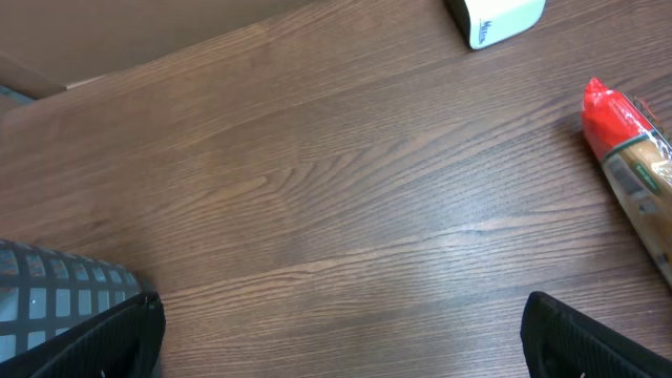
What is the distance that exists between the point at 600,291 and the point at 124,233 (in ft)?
1.907

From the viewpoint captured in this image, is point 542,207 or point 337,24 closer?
point 542,207

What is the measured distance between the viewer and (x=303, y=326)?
389mm

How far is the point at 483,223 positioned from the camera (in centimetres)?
37.5

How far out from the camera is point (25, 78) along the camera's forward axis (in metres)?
0.618

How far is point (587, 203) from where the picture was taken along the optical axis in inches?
14.05

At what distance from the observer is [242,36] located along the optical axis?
52.9cm

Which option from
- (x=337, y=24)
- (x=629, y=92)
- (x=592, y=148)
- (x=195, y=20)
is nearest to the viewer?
(x=592, y=148)

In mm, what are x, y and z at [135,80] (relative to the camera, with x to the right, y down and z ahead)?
(-332, -181, 555)

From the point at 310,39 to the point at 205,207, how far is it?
283 mm

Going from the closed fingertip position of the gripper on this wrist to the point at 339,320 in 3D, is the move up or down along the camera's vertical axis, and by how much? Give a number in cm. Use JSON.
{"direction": "down", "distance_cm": 11.2}

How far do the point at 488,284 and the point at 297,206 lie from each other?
0.771ft

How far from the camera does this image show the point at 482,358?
340mm

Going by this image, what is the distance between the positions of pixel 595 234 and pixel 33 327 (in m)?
0.517

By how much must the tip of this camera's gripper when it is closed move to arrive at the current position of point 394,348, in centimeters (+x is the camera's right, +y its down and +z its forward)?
(6.1, 13.4, 26.6)

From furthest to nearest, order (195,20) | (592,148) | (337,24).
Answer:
(195,20)
(337,24)
(592,148)

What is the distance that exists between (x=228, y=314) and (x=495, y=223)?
0.328 metres

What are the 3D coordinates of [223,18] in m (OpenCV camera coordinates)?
(-0.182, -0.272, 0.536)

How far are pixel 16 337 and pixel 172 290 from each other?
186mm

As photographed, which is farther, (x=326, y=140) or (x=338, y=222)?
(x=326, y=140)

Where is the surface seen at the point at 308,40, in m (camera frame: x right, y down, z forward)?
(-0.044, -0.219, 0.497)

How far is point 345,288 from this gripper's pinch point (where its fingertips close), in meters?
0.304

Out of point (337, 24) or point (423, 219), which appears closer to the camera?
point (423, 219)

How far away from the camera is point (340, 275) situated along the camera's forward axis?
39.4cm

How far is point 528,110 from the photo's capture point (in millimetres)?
397

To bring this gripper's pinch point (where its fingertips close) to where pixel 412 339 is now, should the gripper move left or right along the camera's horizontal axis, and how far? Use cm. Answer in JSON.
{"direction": "right", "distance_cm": 7.9}

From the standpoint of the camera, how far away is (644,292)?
0.325m
